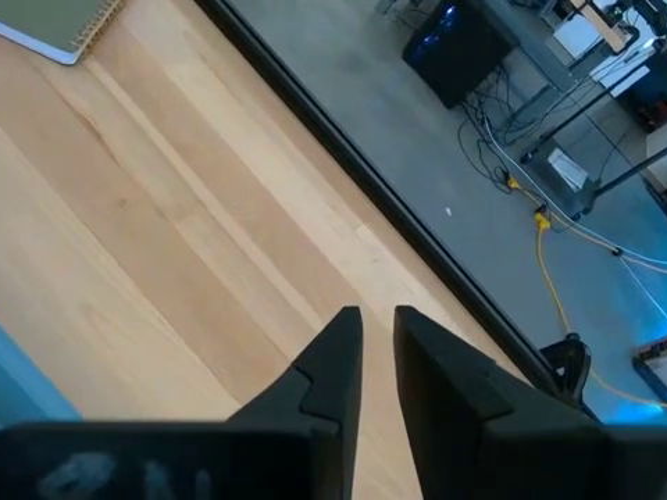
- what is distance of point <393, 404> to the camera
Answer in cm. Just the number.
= 34.9
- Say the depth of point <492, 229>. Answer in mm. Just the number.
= 2447
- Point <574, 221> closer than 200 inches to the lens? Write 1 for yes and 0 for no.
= 1
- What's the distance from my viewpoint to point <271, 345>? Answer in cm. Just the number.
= 31.8
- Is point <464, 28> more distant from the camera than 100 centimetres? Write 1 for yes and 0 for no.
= 1
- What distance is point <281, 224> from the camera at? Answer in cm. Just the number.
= 38.0
